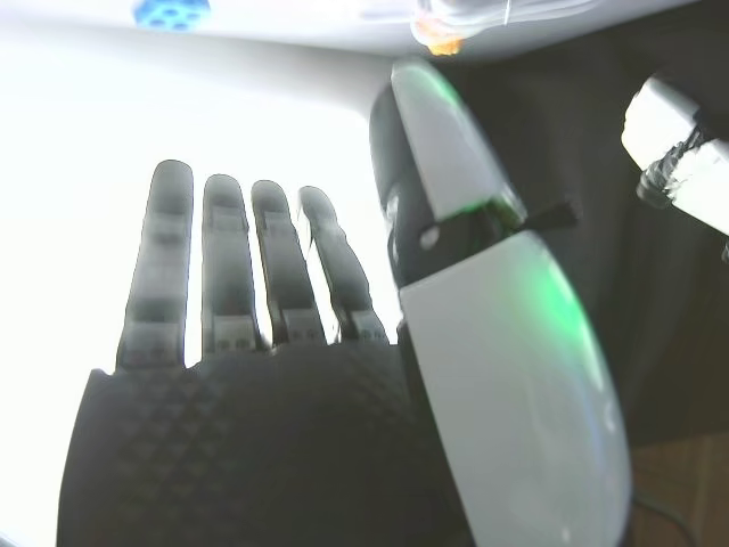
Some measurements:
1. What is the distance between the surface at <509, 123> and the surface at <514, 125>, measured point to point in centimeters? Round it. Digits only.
1
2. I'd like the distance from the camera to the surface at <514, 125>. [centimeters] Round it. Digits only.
66
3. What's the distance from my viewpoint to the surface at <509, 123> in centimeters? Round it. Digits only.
66
